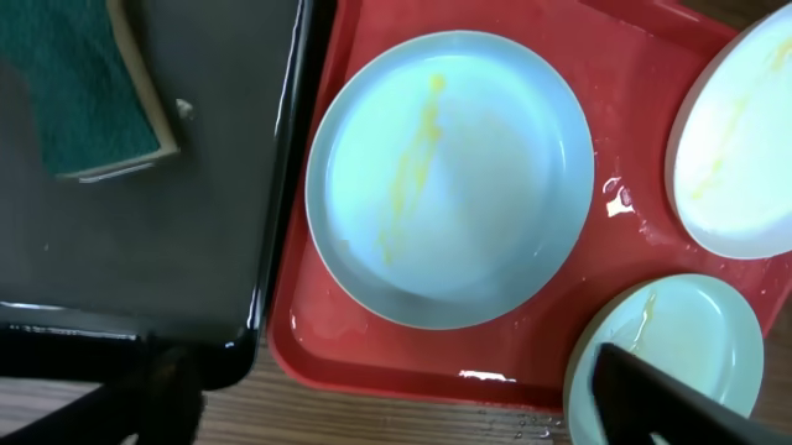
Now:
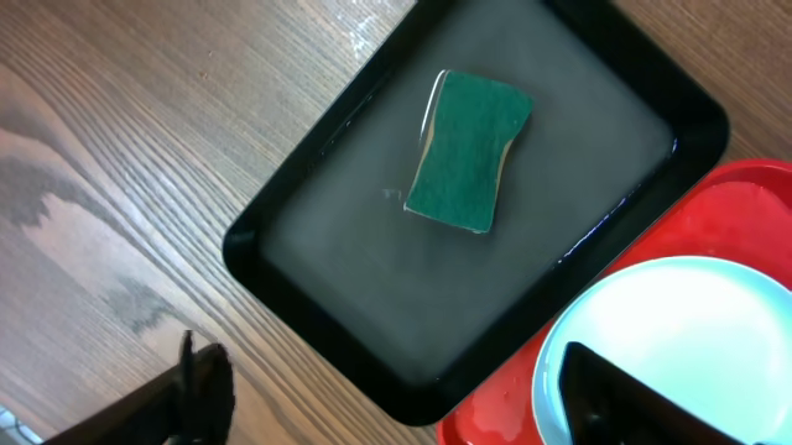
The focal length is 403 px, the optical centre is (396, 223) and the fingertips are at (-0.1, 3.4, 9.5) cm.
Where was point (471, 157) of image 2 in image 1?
[73, 78]
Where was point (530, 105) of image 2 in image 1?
out of view
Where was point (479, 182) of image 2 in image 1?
[107, 99]
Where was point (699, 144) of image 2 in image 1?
out of view
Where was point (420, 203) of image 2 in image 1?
[59, 162]
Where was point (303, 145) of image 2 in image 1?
out of view
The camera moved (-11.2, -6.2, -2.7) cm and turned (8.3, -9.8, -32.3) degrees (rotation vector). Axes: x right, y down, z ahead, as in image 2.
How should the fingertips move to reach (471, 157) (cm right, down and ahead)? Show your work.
Same point in image 1: (73, 78)
Lens distortion: small
Without the rotation = (73, 78) rotated by (-8.3, 9.8, 32.3) degrees = (275, 39)
Disparity in x = 275 - 471 = -196 px
Pixels from centre = 275 - 396 = -121 px
Depth = (focal length * move right - pixels from centre * move ahead) / disparity = (403 * (-11.2) - (-121) * (-2.7)) / (-196) = (-4513.6 - 326.7) / (-196) = -4840.3 / (-196) = 24.7 cm
Right of the camera = (x - centre x) * depth / focal length = (471 - 396) * 24.7 / 403 = 4.6 cm
Down from the camera = (y - centre y) * depth / focal length = (157 - 223) * 24.7 / 403 = -4.0 cm
Offset = (right, down, depth) - fingertips = (4.6, -4.0, 24.7) - (-0.1, 3.4, 9.5) = (4.7, -7.4, 15.2) cm
Between the fingers? no
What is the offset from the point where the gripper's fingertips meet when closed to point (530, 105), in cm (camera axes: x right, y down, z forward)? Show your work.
Same point in image 1: out of view, so can't triangulate
Estimated depth: about 23.9 cm
Right of the camera = (x - centre x) * depth / focal length = (530 - 396) * 23.9 / 403 = 7.9 cm
Down from the camera = (y - centre y) * depth / focal length = (105 - 223) * 23.9 / 403 = -7.0 cm
Offset = (right, down, depth) - fingertips = (7.9, -7.0, 23.9) - (-0.1, 3.4, 9.5) = (8.0, -10.4, 14.4) cm
Between the fingers? no
